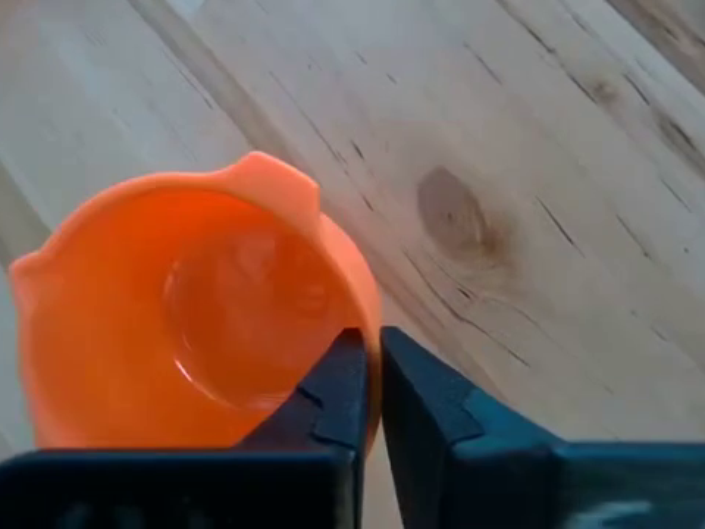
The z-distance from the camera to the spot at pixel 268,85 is one hundred fifty-two millimetres.
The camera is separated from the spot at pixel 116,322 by one hundred twenty-four millimetres.
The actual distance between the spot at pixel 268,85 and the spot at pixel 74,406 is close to one hundred eight millimetres.
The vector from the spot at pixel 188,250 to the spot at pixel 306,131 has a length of fifty-two millimetres.
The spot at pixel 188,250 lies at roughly one hundred thirty-six millimetres from the camera.
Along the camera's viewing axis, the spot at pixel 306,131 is one hundred fifty millimetres out.
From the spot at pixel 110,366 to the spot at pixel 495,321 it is one hundred seven millimetres.
